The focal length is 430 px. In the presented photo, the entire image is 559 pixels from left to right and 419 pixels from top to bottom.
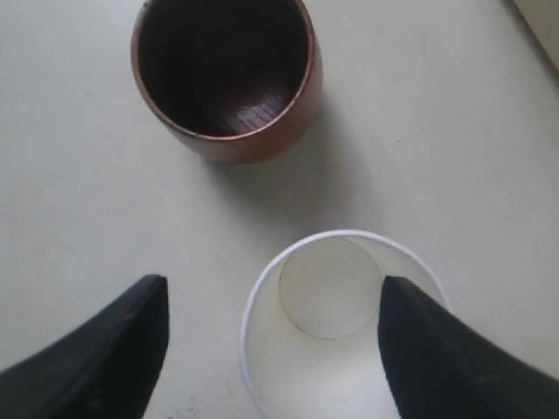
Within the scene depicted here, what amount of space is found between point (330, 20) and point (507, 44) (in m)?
0.09

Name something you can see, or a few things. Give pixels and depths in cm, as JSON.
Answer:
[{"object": "white paper cup", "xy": [341, 349], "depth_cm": 21.0}, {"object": "dark brown wooden cup", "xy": [224, 78], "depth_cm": 21.3}]

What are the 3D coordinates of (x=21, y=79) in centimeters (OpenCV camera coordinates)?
(-14.0, -6.1, 23.6)

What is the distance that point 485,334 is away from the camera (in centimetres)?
22.0

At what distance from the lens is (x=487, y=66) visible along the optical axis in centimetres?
22.3

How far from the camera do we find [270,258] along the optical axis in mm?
226

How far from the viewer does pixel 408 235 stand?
0.22 metres

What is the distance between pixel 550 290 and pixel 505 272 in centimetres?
2.4

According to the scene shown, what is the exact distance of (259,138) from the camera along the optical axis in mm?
155

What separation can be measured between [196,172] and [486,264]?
156 mm

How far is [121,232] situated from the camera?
231mm

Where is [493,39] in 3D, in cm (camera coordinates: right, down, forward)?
(11.0, -7.8, 22.3)

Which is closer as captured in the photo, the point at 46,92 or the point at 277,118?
the point at 277,118

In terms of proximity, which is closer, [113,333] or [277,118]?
[113,333]

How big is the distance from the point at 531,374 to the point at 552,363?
7.16 inches

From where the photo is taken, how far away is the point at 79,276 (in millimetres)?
232

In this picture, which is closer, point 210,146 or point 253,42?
point 210,146

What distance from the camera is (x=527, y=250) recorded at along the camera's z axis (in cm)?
22.0
